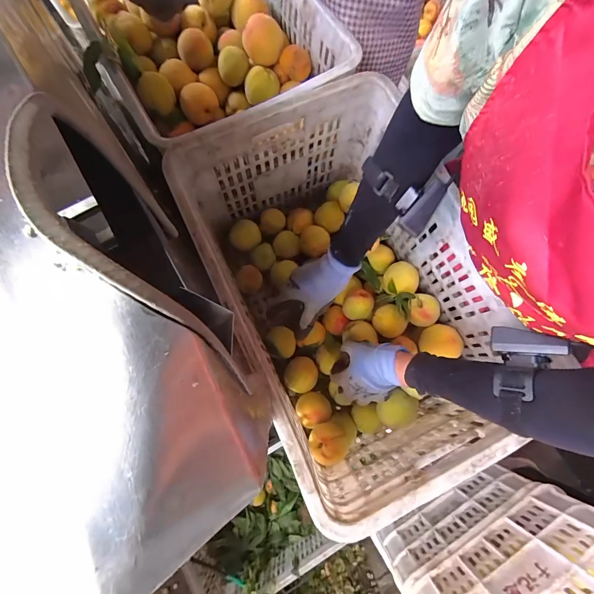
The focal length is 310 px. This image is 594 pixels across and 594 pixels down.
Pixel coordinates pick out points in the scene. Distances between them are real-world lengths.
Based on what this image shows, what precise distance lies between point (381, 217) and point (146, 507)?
427mm

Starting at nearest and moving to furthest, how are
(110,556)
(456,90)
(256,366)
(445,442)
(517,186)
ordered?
(110,556)
(517,186)
(456,90)
(256,366)
(445,442)

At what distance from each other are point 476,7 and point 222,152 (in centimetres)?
33.9

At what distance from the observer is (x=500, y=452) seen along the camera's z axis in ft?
1.15

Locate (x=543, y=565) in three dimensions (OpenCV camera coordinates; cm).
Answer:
(36.8, 40.0, 46.6)

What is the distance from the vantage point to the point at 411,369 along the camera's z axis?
40.7cm

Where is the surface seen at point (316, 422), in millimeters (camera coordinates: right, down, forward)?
(34, 222, 550)

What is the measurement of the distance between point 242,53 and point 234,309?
0.52m

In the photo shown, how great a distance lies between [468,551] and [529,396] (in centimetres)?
44.5

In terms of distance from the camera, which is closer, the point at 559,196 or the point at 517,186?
the point at 559,196

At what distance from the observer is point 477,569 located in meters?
0.52

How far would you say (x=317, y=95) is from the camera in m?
0.46

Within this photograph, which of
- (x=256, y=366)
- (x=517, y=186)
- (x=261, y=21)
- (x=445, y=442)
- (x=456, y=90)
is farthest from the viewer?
(x=261, y=21)

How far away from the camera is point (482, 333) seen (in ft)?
1.58

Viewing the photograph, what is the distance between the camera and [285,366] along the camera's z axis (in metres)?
0.59

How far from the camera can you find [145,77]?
1.804ft

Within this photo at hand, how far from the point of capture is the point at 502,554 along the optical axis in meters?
0.52

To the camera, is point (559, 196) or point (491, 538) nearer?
point (559, 196)

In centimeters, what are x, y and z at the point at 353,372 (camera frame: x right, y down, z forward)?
(8.6, 11.7, 48.0)

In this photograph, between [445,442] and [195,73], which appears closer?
[445,442]

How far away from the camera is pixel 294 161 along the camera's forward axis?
57.1 cm

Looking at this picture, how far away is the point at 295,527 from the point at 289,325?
92.1 cm

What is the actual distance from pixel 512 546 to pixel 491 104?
0.67 m
